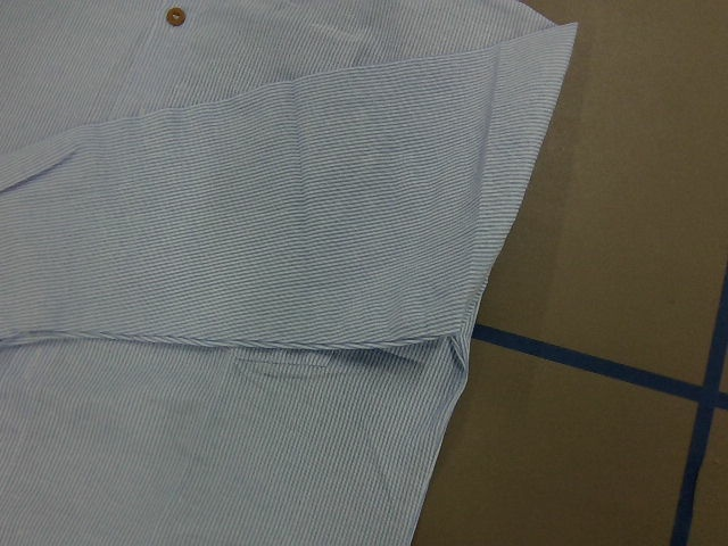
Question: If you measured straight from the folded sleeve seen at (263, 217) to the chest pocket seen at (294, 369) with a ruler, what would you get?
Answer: Roughly 0.100 m.

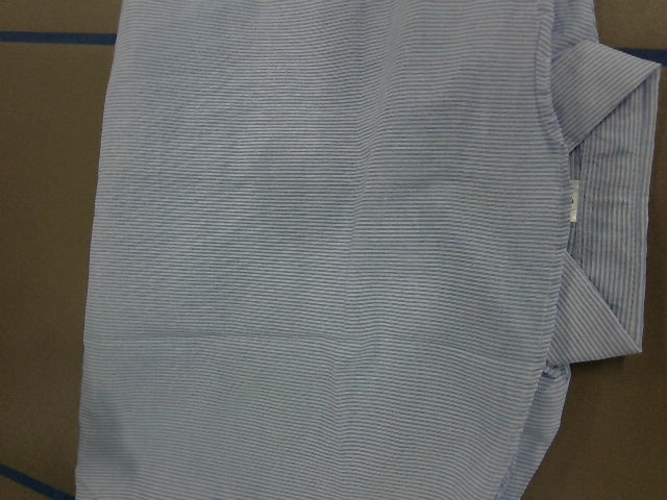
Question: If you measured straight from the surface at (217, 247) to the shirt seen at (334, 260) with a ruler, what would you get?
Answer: Roughly 0.086 m.

